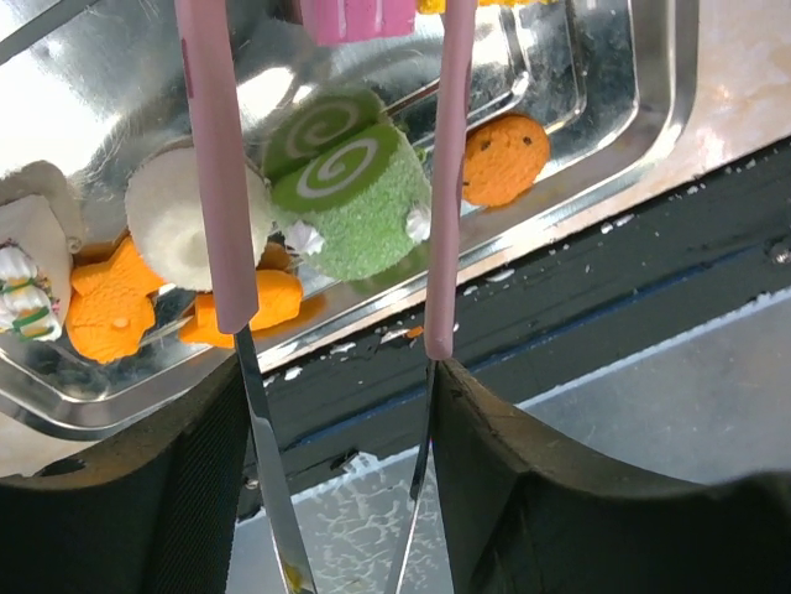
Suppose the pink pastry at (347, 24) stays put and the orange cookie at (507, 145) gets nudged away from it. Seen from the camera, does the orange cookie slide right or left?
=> right
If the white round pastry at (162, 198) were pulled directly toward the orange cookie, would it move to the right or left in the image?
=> right
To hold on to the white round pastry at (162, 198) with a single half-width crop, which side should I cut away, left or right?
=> right
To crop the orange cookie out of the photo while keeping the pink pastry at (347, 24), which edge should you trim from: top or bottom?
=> bottom
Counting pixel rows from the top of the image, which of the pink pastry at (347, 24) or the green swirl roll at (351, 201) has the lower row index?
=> the pink pastry
